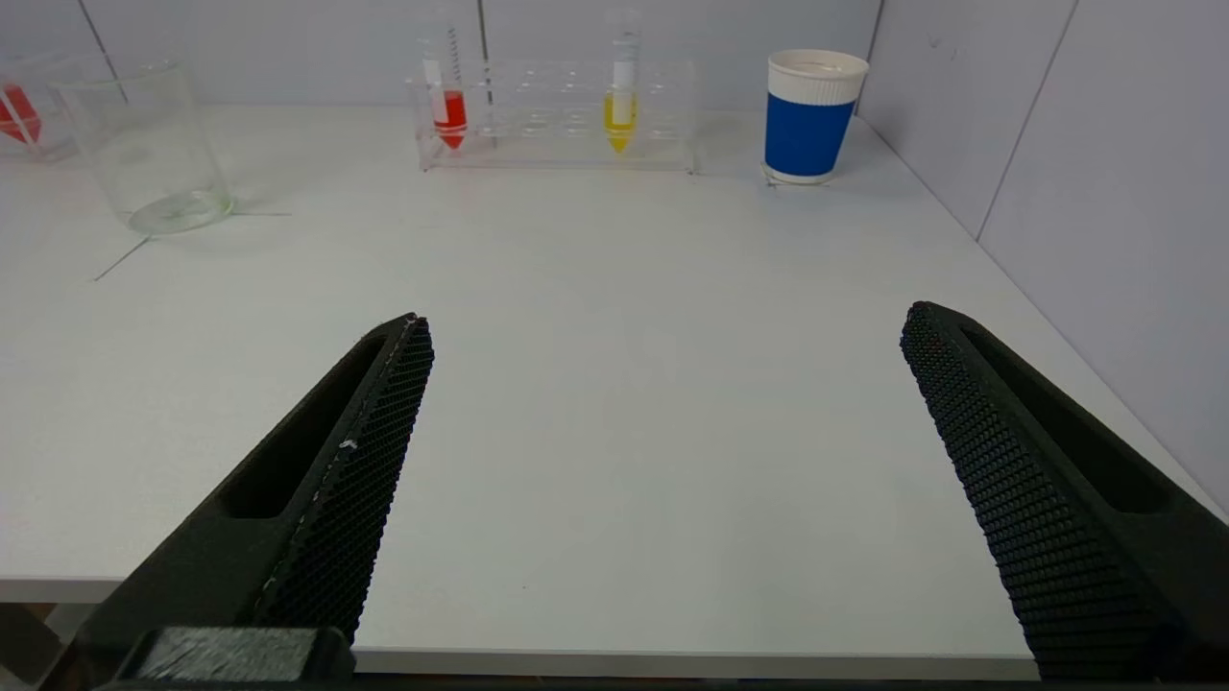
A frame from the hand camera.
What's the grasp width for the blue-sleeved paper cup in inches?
around 2.5 in
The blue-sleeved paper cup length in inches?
around 4.3 in
